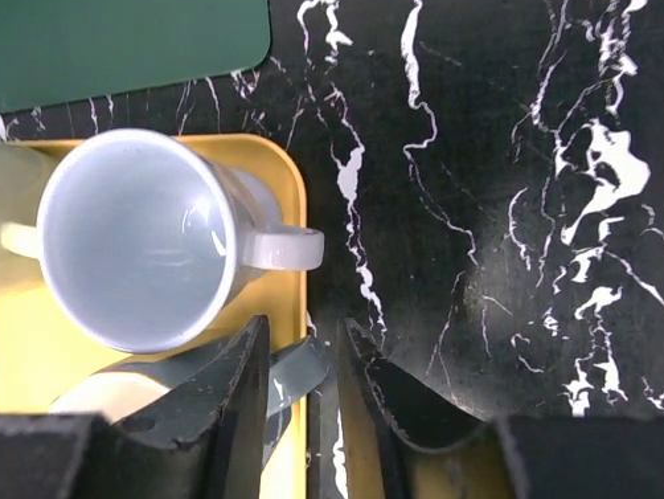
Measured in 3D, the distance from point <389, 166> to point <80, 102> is 18.7 cm.
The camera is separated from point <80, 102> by 30.1 cm.
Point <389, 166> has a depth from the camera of 26.8 cm.
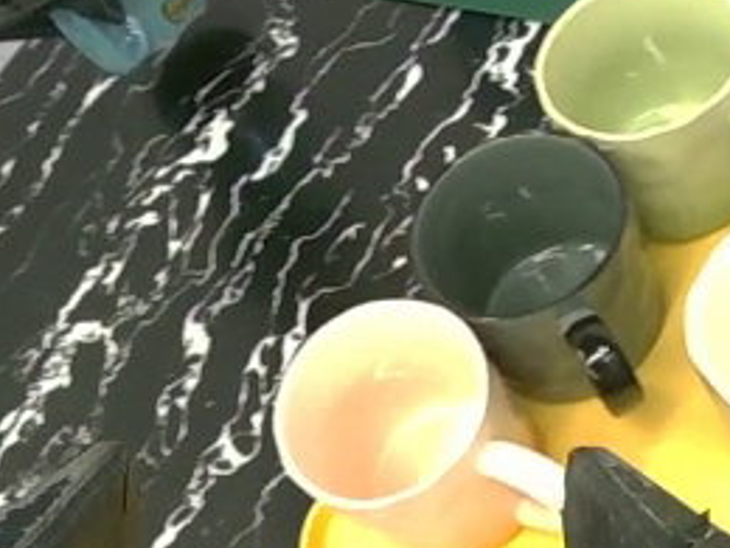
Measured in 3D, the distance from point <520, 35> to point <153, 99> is 25.0 cm.
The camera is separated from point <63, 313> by 65.7 cm.
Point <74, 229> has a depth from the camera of 69.2 cm.
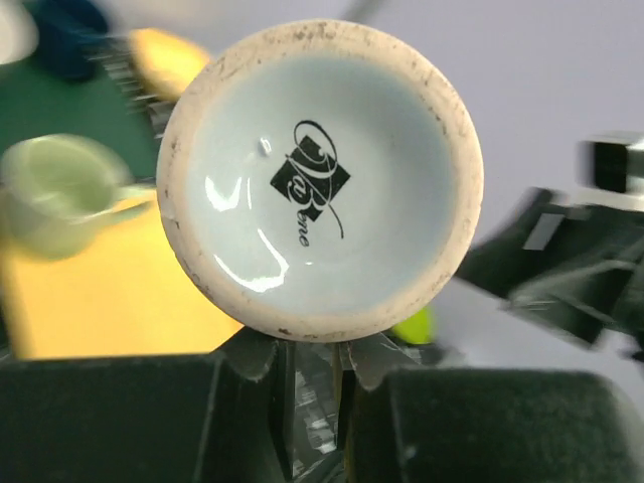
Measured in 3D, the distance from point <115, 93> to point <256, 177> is 58.1 cm.
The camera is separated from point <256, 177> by 8.4 cm.
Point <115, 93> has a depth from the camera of 55.1 cm.
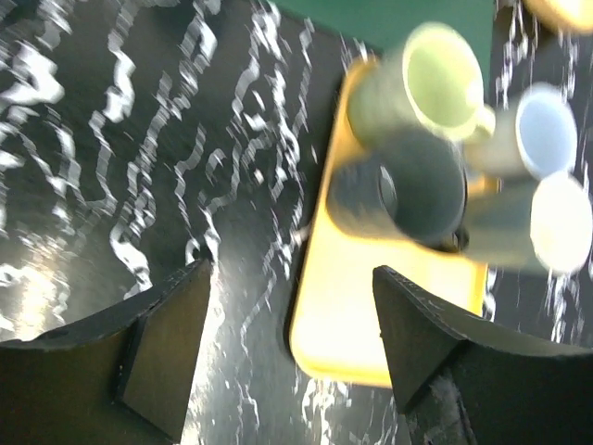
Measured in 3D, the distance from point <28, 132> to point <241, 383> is 24.6 cm.
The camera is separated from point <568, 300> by 48.6 cm.
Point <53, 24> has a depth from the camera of 25.7 cm.
